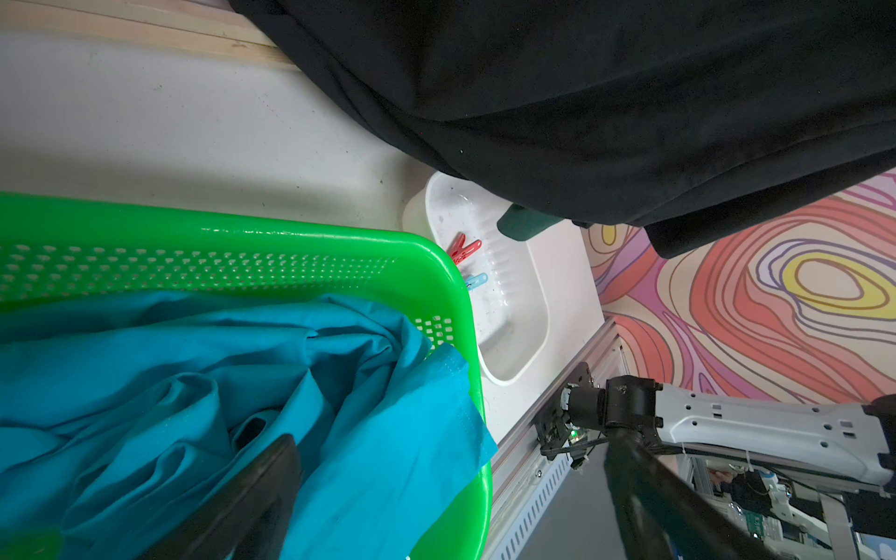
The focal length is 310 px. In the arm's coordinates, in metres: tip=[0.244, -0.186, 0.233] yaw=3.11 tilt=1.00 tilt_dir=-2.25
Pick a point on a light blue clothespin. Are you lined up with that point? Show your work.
Light blue clothespin: pixel (480, 281)
Going straight down, the gripper lands at: (303, 412)
Offset right in the picture ≈ 0.233 m
Offset up in the picture ≈ 0.125 m
Picture right, in the arm's axes = (cos(yaw), sin(yaw)) = (cos(3.11), sin(3.11)) = (-1.000, 0.032)
Picture up, in the arm's axes = (-sin(yaw), cos(yaw)) = (-0.032, -1.000)
Move = offset right × picture right + offset up × picture up = 0.233 × (-1.000, 0.032) + 0.125 × (-0.032, -1.000) = (-0.237, -0.118) m
Target = tip + move = (0.244, -0.186) + (-0.237, -0.118) = (0.007, -0.304) m
Distance to move = √((-0.237)² + (-0.118)²) = 0.265 m
Lined up (within 0.02 m)? 0.265 ≥ 0.02, so no
